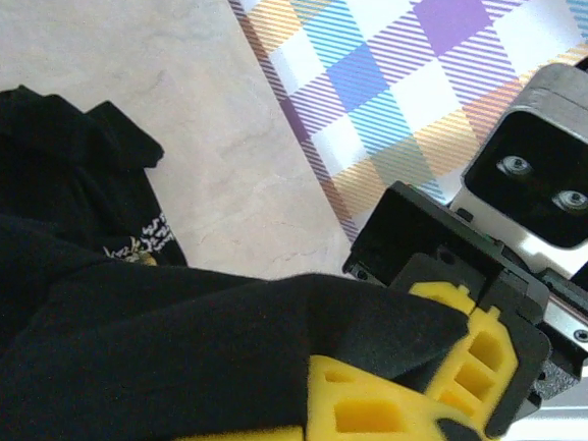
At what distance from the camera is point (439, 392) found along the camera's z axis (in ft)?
0.38

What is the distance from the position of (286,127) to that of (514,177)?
59.4 centimetres

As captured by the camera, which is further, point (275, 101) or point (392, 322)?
point (275, 101)

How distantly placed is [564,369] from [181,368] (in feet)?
0.49

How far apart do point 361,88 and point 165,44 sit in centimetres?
33.7

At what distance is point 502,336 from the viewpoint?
0.410 ft

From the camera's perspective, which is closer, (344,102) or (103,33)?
(103,33)

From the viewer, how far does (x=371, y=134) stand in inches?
28.36

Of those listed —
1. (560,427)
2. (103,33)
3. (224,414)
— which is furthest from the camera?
(103,33)

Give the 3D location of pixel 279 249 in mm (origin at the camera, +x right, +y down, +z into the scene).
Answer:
(-19, 39, 550)

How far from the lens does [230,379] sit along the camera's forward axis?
0.06 meters

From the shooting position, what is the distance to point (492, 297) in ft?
0.43

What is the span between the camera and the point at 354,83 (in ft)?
2.33

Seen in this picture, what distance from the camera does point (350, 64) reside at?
703mm

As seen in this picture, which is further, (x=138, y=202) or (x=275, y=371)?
(x=138, y=202)

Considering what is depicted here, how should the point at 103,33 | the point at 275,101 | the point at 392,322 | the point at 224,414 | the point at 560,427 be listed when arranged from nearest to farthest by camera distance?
the point at 224,414, the point at 392,322, the point at 560,427, the point at 103,33, the point at 275,101

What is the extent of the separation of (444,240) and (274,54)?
70.1 cm

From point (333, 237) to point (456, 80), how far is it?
31.8 cm

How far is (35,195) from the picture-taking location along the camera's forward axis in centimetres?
28.5

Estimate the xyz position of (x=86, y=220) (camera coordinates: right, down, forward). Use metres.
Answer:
(-0.157, 0.000, 0.303)

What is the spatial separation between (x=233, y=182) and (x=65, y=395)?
46.9 centimetres

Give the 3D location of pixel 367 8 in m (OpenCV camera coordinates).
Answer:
(0.122, -0.353, 0.664)

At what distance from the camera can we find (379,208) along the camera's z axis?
16.0 cm
